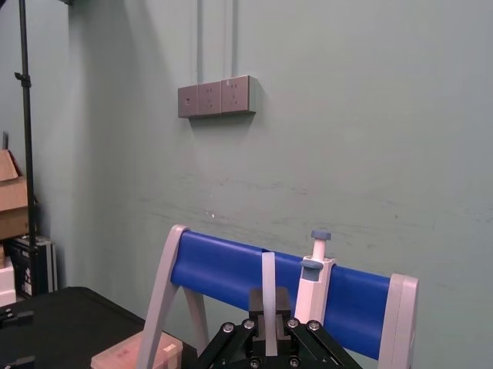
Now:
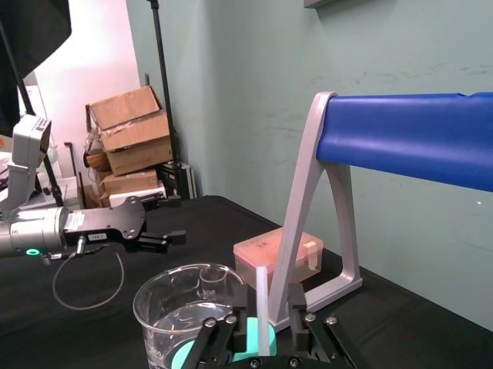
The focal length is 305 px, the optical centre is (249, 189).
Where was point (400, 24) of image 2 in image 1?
[251, 148]
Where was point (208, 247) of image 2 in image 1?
[62, 358]
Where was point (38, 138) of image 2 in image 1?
out of view
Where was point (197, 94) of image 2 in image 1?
[68, 166]
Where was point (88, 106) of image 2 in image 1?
out of view
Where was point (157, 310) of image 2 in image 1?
out of view
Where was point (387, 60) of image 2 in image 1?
[242, 172]
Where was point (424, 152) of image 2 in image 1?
[243, 289]
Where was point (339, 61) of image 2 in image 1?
[206, 165]
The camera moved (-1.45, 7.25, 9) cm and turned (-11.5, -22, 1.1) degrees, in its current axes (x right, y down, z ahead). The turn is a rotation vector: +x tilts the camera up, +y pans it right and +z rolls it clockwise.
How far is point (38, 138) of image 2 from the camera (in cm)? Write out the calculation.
Match in image 1: out of view, so can't triangulate
Depth ≈ 29.6 cm
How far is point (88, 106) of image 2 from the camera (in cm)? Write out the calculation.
Match in image 1: out of view, so can't triangulate
Depth ≈ 168.2 cm
